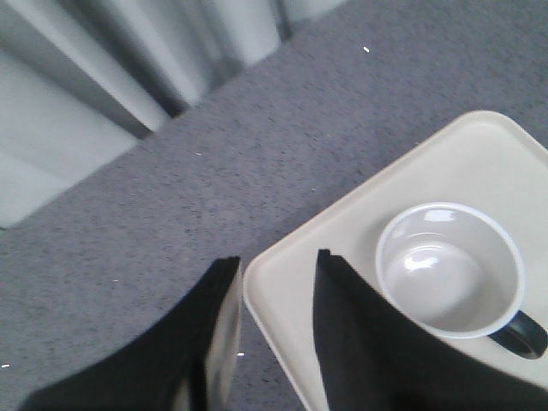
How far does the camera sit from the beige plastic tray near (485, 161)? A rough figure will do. 392 millimeters
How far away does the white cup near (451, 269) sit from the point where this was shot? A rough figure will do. 362 millimeters
